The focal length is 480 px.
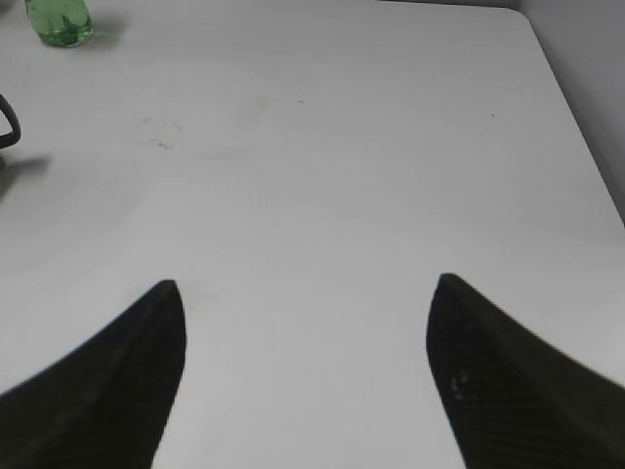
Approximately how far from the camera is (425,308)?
352 millimetres

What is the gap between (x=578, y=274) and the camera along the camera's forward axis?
376 mm

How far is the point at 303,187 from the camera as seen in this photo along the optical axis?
420mm

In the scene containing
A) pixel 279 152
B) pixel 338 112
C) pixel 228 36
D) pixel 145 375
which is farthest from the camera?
pixel 228 36

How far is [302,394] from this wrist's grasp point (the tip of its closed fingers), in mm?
210

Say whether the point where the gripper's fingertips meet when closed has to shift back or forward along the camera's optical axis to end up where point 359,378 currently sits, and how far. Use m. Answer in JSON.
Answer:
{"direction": "forward", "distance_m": 0.197}

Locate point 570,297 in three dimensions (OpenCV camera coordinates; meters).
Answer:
(0.193, 0.061, 0.364)

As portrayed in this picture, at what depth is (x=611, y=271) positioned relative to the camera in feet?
1.244

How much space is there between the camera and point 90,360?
0.082 metres

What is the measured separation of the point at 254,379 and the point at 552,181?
12.36 inches

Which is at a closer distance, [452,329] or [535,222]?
[452,329]

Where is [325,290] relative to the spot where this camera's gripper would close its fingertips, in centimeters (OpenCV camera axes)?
(0.9, 3.0, 23.7)

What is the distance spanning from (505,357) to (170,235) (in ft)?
1.092

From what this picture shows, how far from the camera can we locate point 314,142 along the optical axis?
456mm

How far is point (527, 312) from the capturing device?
354mm

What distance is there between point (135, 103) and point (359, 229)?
26.2 cm

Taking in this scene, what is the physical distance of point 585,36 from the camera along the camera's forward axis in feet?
1.672

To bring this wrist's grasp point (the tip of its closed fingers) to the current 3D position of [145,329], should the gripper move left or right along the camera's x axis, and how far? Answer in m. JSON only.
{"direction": "left", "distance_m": 0.032}

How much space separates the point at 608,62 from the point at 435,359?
0.479 metres

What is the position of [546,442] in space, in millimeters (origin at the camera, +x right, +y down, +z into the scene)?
(33, 32, 69)

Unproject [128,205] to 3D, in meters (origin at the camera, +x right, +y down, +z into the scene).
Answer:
(-0.154, -0.009, 0.398)

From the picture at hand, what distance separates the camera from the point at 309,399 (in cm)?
30.9

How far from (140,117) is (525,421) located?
45.8 cm

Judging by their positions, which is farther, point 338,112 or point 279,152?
point 338,112

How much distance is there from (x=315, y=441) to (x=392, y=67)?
0.397 metres

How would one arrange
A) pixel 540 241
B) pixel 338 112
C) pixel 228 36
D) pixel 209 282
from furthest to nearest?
1. pixel 228 36
2. pixel 338 112
3. pixel 540 241
4. pixel 209 282
